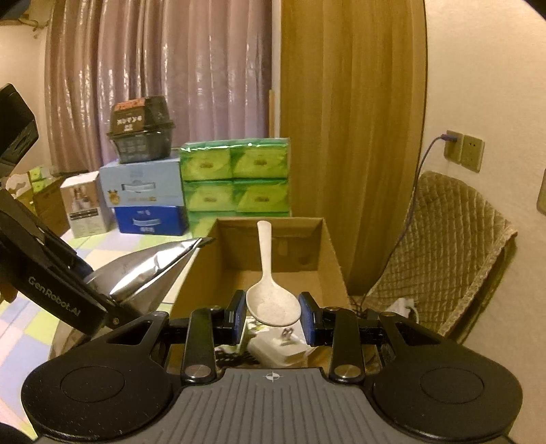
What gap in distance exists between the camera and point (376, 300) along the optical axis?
863 millimetres

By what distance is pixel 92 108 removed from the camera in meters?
1.275

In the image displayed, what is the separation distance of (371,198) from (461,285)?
45.7cm

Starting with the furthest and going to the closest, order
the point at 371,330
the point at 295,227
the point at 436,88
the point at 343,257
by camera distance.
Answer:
the point at 343,257, the point at 436,88, the point at 295,227, the point at 371,330

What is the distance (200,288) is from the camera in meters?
0.381

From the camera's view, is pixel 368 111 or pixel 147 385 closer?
pixel 147 385

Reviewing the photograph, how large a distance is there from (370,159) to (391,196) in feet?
0.558

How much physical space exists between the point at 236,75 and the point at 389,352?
1.599 meters

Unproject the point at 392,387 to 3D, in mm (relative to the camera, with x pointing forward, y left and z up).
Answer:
(48, -28, -36)

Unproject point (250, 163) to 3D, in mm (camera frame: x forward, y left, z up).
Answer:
(564, 50, 165)

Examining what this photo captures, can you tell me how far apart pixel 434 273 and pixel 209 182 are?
2.119 feet

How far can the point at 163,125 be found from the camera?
0.562 metres

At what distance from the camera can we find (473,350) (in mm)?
474

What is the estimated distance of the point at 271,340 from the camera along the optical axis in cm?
29.4

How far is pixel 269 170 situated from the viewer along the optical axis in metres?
0.567

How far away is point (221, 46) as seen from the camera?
47.57 inches

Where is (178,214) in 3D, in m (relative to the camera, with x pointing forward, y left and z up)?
(0.653, 0.255, 0.059)

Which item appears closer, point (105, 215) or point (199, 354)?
point (199, 354)

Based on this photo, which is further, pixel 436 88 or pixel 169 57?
pixel 169 57

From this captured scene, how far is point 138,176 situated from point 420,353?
0.702 m

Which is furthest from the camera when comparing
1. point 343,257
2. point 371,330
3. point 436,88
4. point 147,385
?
point 343,257

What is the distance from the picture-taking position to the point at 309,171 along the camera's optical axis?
0.795m

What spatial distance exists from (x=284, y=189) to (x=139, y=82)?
1.380 m
